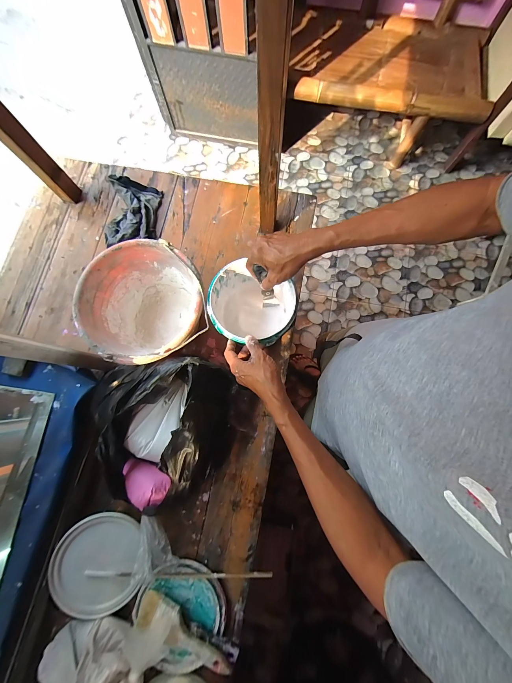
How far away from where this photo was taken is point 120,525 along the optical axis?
0.52 metres

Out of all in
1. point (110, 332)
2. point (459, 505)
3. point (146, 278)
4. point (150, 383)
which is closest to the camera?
point (459, 505)

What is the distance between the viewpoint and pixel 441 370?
9.41 inches

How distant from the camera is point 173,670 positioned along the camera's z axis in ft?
1.58

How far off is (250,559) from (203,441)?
26.4 centimetres

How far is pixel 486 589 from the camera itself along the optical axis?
16.5 cm

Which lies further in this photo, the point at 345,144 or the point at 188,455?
the point at 345,144

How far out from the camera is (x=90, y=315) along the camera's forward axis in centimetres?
49.4

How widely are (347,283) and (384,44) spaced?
134.3 centimetres

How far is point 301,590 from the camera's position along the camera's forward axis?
1.20 m

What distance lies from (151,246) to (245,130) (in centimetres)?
149.6

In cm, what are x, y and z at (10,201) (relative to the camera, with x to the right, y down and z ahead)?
(-171.3, -97.3, 172.3)

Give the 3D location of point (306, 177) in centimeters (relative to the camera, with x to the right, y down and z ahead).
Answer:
(32.1, -104.5, 158.0)

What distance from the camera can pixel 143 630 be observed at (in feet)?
1.51

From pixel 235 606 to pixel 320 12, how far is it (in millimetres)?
2602

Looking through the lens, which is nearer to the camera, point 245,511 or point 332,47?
point 245,511

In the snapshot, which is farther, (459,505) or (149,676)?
(149,676)

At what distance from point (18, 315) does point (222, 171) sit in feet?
4.86

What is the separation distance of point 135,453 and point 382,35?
93.22 inches

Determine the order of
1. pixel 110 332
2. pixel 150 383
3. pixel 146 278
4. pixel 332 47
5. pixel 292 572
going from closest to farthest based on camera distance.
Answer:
pixel 150 383, pixel 110 332, pixel 146 278, pixel 292 572, pixel 332 47

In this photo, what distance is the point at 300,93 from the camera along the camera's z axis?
1320 mm

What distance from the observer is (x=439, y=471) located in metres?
0.19

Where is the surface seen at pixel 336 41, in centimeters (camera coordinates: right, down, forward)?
(45.8, -171.5, 141.2)
